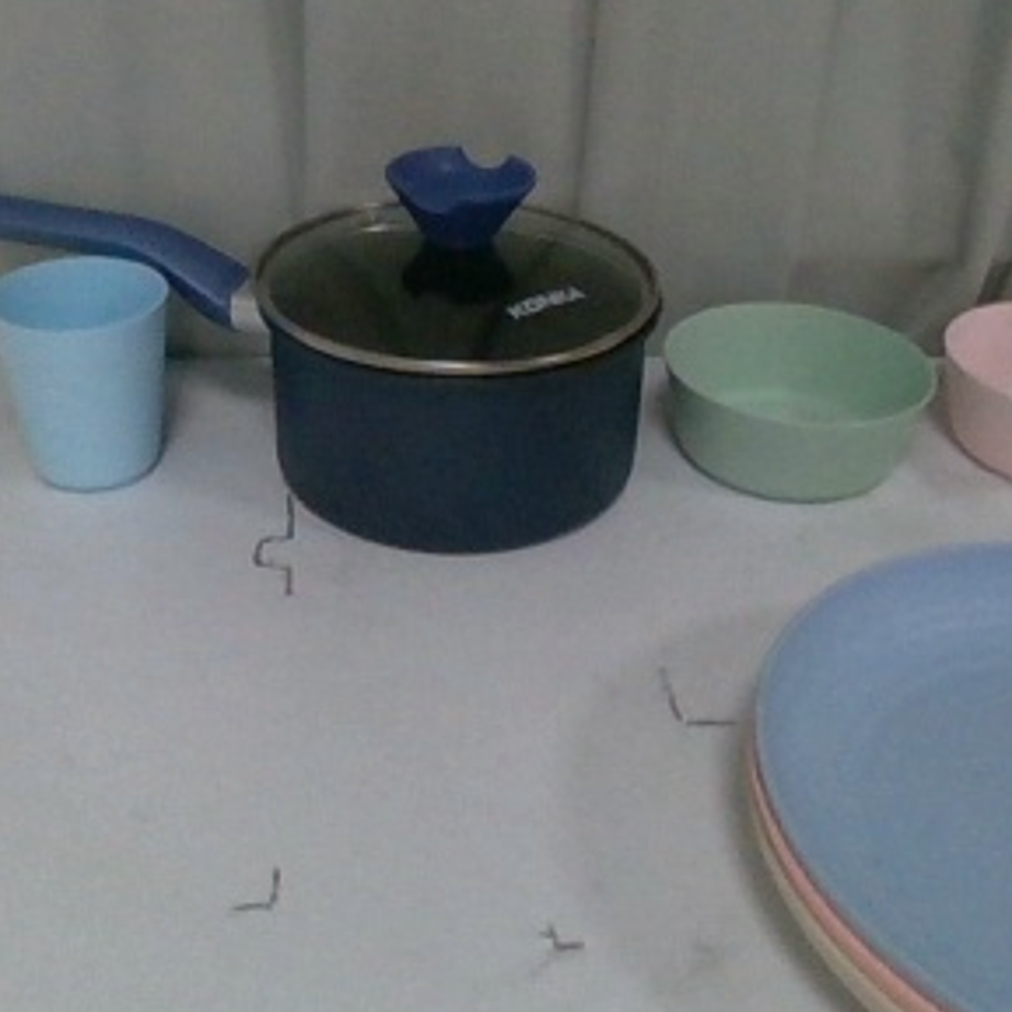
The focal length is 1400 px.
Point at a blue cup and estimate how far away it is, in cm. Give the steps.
Location: (75, 316)
Opposite edges: (75, 257), (75, 488)
Size in pixels = 488 - 257 = 231 px
Physical size: about 10.1 cm
Distance from the camera = focal length * physical size / size in pixels = 1400 * 10.1 / 231 = 61.2 cm
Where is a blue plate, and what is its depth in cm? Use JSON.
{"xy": [954, 709], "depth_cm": 46.6}
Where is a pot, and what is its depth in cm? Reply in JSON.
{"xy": [463, 428], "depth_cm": 53.2}
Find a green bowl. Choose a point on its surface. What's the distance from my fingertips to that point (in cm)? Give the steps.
Where the fingertips would meet: pixel (510, 745), depth: about 10.2 cm
Green bowl: pixel (775, 369), depth: about 67.3 cm
Forward = object depth - fingertip depth = 67.3 - 10.2 = 57.1 cm
Right of the fingertips: about 17.8 cm
Down from the fingertips: about -6.1 cm
Total distance = sqrt(forward^2 + right^2 + down^2) = sqrt(57.1^2 + 17.8^2 + (-6.1)^2) = 60.1 cm
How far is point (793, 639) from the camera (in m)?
0.453
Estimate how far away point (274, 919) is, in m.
0.410
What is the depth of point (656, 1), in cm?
59.0
